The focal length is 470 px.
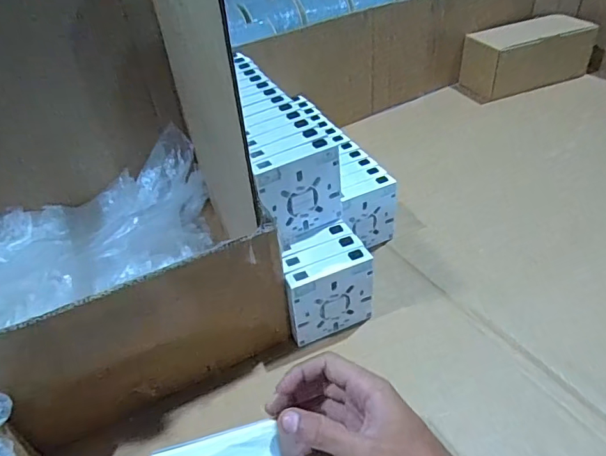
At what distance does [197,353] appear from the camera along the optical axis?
435 millimetres

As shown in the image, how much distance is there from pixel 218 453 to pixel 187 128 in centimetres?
41.7

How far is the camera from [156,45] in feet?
1.809

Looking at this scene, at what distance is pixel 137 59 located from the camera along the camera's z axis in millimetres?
554

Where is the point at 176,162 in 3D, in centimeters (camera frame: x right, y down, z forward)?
(-16.7, -8.6, 62.4)

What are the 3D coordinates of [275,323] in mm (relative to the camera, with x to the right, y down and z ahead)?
(-27, 94, 465)

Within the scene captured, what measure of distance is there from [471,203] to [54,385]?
0.531m

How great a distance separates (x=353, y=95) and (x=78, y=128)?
1.386 ft

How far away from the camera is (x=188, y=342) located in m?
0.422

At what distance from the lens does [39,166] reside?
1.855 ft

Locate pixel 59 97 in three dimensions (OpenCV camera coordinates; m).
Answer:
(-0.280, -0.149, 0.542)

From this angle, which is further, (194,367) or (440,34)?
(440,34)

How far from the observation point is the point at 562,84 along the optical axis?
2.793ft

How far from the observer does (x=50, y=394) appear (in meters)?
0.374

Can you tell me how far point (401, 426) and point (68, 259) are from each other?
38.4 cm

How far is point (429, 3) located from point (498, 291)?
0.512 meters

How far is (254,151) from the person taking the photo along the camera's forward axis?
0.448m

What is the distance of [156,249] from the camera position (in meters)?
0.505

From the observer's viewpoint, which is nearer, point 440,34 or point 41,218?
point 41,218

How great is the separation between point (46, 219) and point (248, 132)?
289 millimetres

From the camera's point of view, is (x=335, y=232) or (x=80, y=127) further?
(x=80, y=127)

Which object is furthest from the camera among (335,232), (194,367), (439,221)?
(439,221)

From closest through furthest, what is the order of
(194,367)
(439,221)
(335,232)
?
(194,367)
(335,232)
(439,221)
